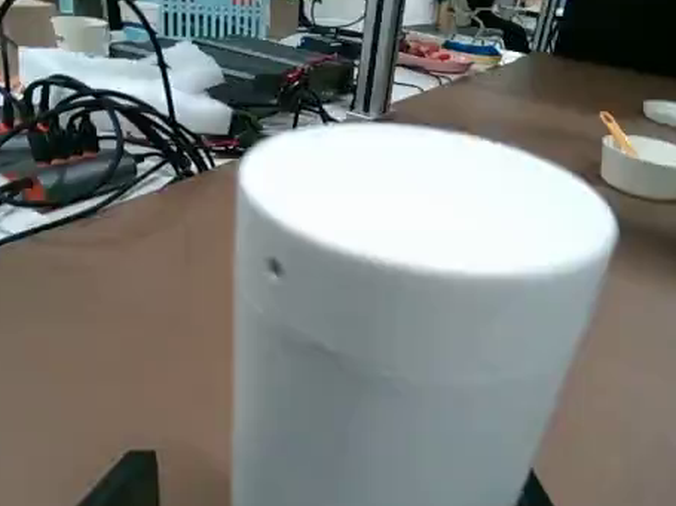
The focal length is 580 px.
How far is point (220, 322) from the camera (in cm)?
35.2
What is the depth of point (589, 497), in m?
0.265
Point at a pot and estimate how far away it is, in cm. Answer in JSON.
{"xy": [403, 355], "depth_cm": 7.3}
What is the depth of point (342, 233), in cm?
7.1
